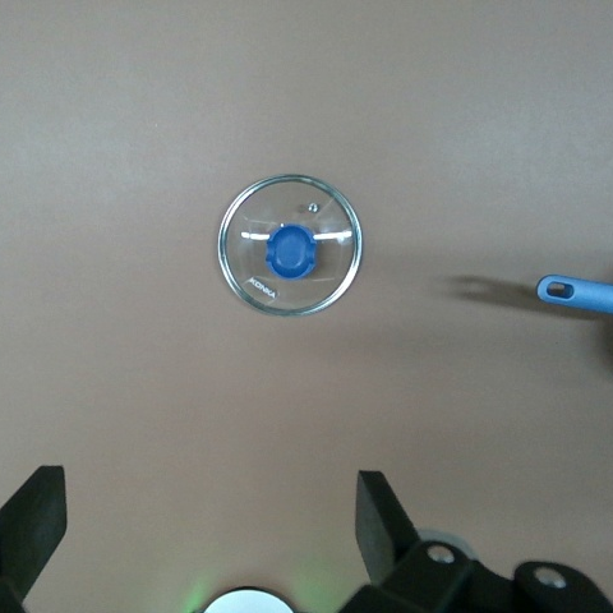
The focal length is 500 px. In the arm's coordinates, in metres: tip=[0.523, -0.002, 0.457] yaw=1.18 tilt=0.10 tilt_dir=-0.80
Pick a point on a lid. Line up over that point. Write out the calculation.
Lid: pixel (291, 242)
Going straight down, the gripper lands at: (249, 295)
Error right in the picture: about 0.049 m
Error up in the picture: about 0.067 m
Picture right, in the arm's axes = (cos(yaw), sin(yaw)) = (cos(1.18), sin(1.18)) = (0.381, 0.925)
Picture up, in the arm's axes = (-sin(yaw), cos(yaw)) = (-0.925, 0.381)
Move = error right * picture right + error up * picture up = 0.049 * (0.381, 0.925) + 0.067 * (-0.925, 0.381) = (-0.043, 0.071) m
Target = tip + move = (0.523, -0.002) + (-0.043, 0.071) = (0.480, 0.069) m
Length of the move = sqrt((-0.043)^2 + 0.071^2) = 0.083 m
Already lined up (within 0.02 m)? 0.083 >= 0.02, so no
